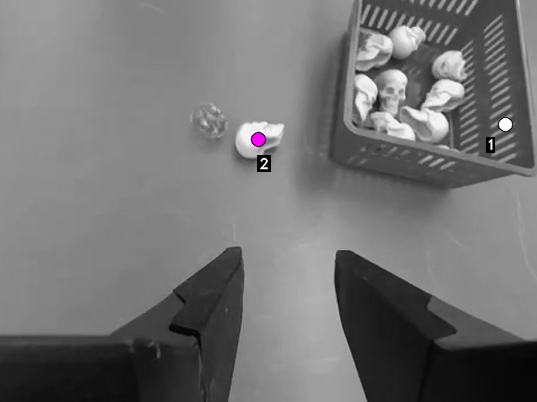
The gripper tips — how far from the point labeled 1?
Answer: 19.8 cm
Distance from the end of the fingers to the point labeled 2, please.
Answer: 13.0 cm
